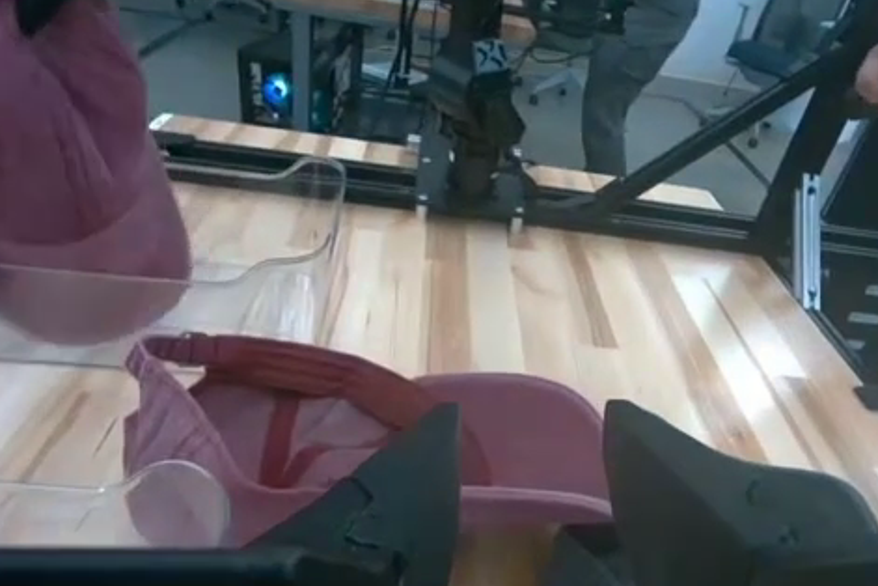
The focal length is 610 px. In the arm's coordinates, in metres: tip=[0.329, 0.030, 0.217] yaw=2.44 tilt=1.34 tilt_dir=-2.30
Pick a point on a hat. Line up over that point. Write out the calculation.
Hat: pixel (293, 411)
Going straight down, the gripper lands: below the image
Error right in the image ≈ -0.117 m
Error up in the image ≈ 0.227 m
Image right, in the arm's axes = (cos(yaw), sin(yaw)) = (cos(2.44), sin(2.44)) = (-0.764, 0.645)
Image up, in the arm's axes = (-sin(yaw), cos(yaw)) = (-0.645, -0.764)
Move = error right × image right + error up × image up = -0.117 × (-0.764, 0.645) + 0.227 × (-0.645, -0.764) = (-0.057, -0.249) m
New position = tip + move = (0.329, 0.030) + (-0.057, -0.249) = (0.272, -0.219) m
Distance to move = √((-0.057)² + (-0.249)²) = 0.255 m
Lined up before the move (within 0.02 m)? 0.255 ≥ 0.02, so no
